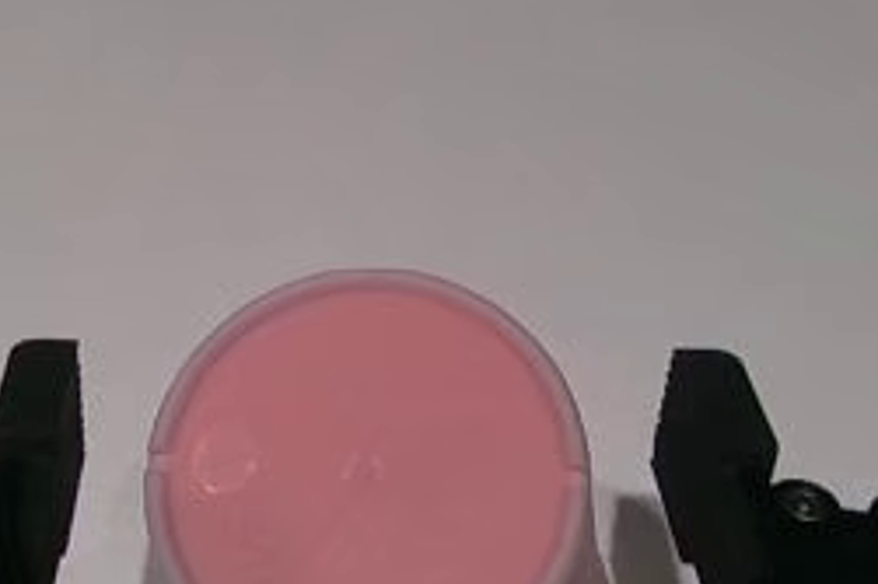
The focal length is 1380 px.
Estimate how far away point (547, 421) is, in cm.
16.3
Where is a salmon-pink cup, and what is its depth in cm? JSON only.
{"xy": [369, 463], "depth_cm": 16.4}
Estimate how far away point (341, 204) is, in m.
0.28
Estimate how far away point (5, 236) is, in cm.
28.2
